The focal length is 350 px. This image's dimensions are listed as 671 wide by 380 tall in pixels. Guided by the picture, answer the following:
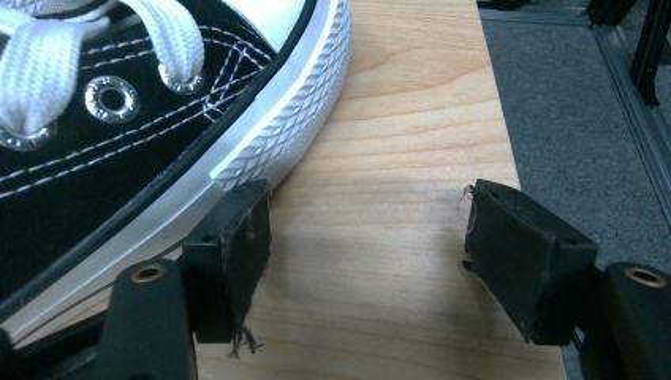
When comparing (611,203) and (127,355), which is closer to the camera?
(127,355)

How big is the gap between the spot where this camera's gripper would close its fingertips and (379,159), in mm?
24

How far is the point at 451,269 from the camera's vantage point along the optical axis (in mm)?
107

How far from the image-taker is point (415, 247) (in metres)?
0.11

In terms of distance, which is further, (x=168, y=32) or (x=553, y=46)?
(x=553, y=46)

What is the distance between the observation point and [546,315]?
68 millimetres

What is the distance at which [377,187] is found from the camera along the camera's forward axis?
121 millimetres

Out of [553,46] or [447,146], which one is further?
[553,46]

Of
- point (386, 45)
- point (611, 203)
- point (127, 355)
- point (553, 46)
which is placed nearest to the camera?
point (127, 355)

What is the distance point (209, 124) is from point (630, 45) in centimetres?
139.9

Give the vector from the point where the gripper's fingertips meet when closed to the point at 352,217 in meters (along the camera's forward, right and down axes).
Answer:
(0.004, -0.003, 0.003)

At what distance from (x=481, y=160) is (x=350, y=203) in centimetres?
5.1

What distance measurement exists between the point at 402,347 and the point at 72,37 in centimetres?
12.9

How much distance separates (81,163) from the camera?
91 millimetres

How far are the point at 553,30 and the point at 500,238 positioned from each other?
1307mm

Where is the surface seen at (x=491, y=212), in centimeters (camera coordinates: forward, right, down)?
(8.2, 3.7, 0.6)

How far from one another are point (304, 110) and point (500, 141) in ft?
0.25

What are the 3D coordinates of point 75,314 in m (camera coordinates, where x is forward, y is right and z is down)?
(0.084, -0.064, 0.031)

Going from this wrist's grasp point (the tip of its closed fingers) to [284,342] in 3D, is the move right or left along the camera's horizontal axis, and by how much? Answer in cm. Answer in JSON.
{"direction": "left", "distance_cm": 2.4}

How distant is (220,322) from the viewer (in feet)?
0.23

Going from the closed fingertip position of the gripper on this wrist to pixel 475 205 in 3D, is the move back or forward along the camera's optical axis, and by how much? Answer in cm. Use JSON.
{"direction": "back", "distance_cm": 2.3}

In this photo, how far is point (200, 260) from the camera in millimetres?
66

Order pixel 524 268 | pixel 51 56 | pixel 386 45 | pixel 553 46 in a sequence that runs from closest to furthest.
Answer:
pixel 524 268 → pixel 51 56 → pixel 386 45 → pixel 553 46

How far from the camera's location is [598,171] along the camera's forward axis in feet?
2.74

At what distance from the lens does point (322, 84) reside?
0.11 meters

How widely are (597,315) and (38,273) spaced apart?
0.411ft

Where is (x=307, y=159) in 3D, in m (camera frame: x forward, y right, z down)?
(0.127, -0.010, -0.011)
